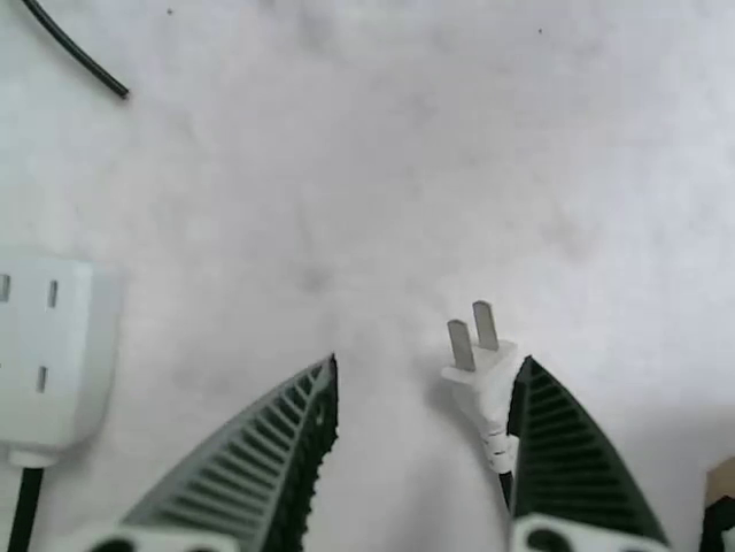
How far away from the viewer does the spot at x=509, y=186 sit? I need it in cm. Tell me briefly. About 16.7 cm from the camera.
How far is the white plastic outlet socket at x=46, y=346 from me, looking through this camera? I need it in cm. Tell me briefly. Around 15.1 cm.
I'd like the distance from the camera to the spot at x=30, y=167. I need it in cm. Tell me briefly. Depth: 15.7 cm.
What distance is the spot at x=383, y=446 from the camera at? I need it in cm. Tell me briefly. Estimated at 17.2 cm.
The white plastic two-prong plug at x=481, y=385 — depth? I need it in cm. Tell me briefly. About 16.1 cm from the camera.
Guess how far the spot at x=267, y=340 is from the lens. I need it in cm. Tell me briefly. Roughly 16.6 cm.
How much distance lies between the white plastic outlet socket at x=46, y=346 and the white plastic two-prong plug at x=481, y=385, point to point? I need it in cm. Tell me briefly. Best guess: 12.9 cm.
